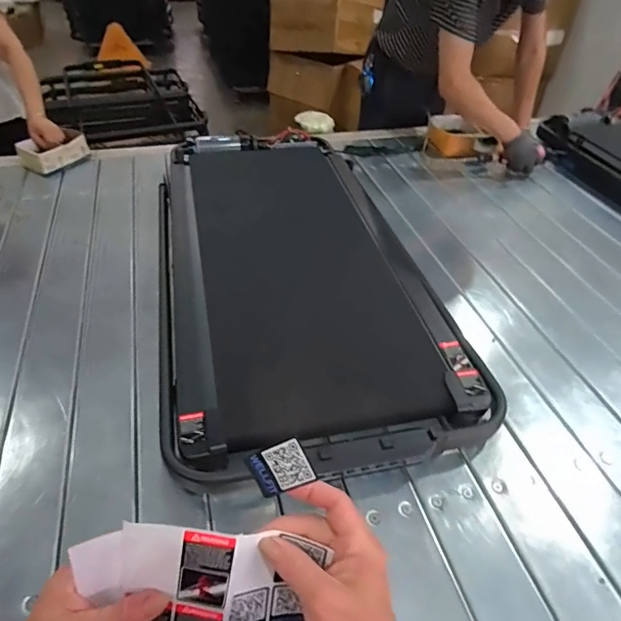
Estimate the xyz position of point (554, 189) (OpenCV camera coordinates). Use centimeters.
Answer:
(80.5, -39.7, 155.0)

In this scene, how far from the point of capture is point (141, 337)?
0.902 meters

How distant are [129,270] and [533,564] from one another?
95.6 centimetres

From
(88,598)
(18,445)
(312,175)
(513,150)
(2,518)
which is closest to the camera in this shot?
(88,598)

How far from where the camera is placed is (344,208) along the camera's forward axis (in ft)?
3.848

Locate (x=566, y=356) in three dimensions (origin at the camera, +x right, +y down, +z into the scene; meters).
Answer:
(0.527, 0.098, 0.957)

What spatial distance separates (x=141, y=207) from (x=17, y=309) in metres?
0.444

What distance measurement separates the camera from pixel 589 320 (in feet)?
3.520

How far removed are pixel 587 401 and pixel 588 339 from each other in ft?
0.712

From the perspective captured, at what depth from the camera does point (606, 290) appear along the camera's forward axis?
3.829 feet

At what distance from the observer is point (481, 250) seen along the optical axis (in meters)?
1.222

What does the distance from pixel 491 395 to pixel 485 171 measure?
1056mm

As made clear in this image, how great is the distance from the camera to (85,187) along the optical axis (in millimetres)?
1391

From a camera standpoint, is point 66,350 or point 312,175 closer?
point 66,350

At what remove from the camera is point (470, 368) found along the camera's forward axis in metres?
0.783

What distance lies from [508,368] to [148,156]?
130.3 cm

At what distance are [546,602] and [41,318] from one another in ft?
3.266

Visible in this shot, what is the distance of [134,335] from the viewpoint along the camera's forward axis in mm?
905

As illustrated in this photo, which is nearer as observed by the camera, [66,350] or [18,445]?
[18,445]

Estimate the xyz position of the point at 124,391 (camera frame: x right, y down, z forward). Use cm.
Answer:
(-32.8, 14.4, 79.2)

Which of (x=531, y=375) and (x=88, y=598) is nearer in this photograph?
(x=88, y=598)

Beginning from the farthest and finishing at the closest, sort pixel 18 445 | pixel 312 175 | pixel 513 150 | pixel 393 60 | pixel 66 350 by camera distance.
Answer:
1. pixel 393 60
2. pixel 513 150
3. pixel 312 175
4. pixel 66 350
5. pixel 18 445

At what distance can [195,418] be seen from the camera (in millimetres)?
670
